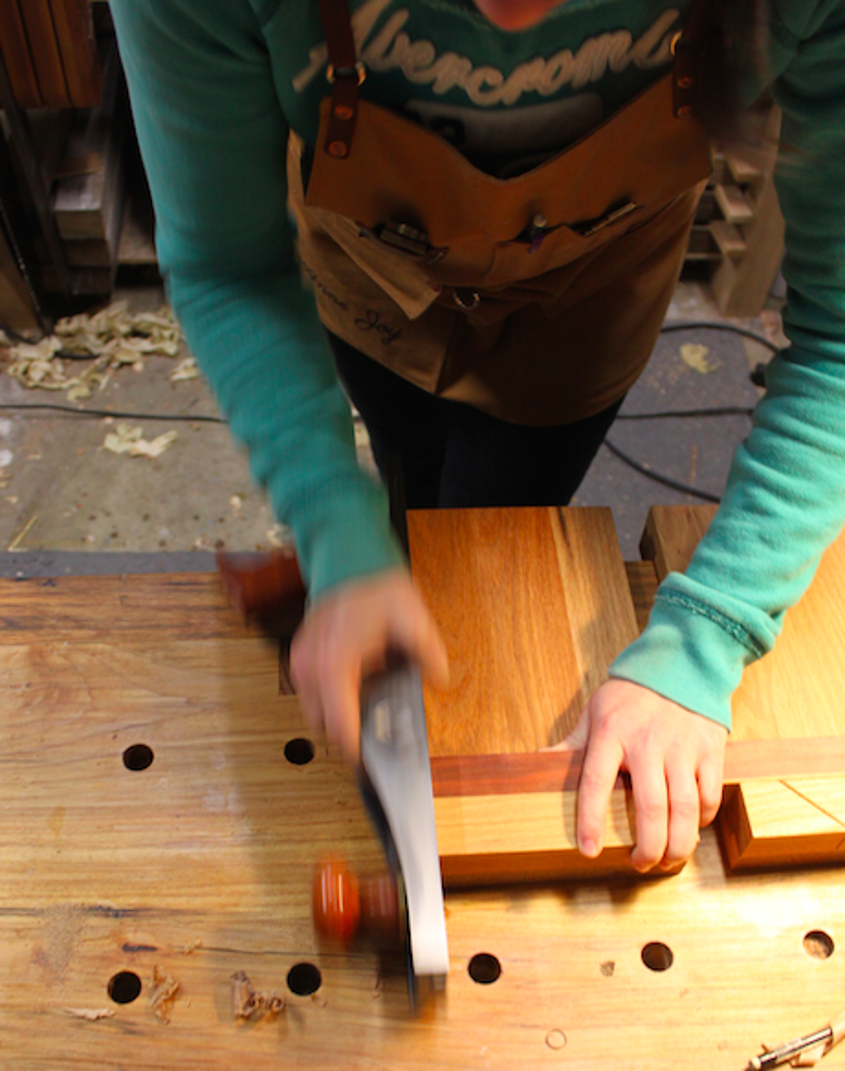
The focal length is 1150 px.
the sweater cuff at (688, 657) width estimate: 3.0 in
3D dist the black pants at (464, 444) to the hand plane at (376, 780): 18.3 in
